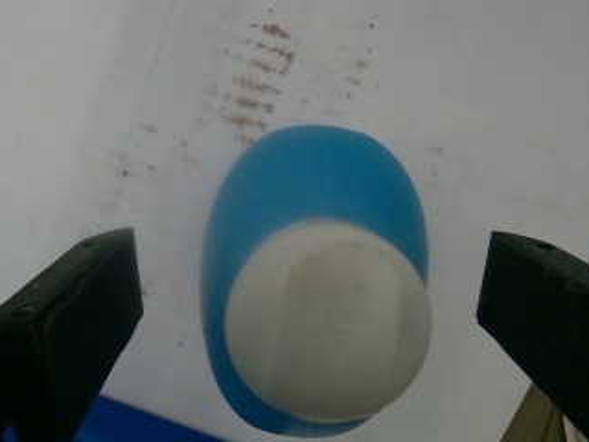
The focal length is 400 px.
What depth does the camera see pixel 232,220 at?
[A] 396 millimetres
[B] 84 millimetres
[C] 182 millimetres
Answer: B
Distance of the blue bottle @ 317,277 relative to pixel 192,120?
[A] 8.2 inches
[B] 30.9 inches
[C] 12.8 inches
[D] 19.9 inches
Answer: A
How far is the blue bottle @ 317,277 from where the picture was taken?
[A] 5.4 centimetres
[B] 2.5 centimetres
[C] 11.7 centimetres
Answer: A
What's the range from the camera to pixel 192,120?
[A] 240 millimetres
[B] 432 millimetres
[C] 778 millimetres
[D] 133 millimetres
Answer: A
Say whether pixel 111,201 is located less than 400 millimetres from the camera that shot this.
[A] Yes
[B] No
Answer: A
